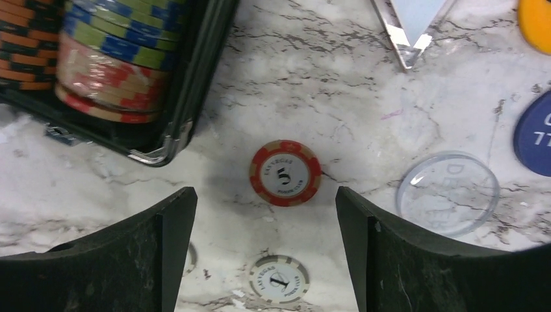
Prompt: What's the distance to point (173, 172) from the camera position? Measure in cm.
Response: 16.4

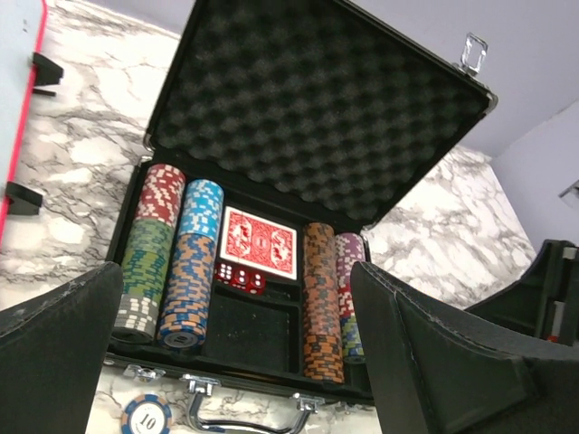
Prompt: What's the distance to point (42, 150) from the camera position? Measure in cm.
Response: 37.1

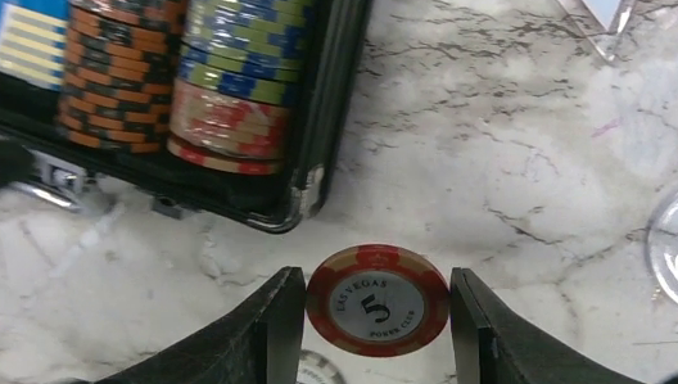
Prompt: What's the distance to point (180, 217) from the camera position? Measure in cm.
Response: 24.6

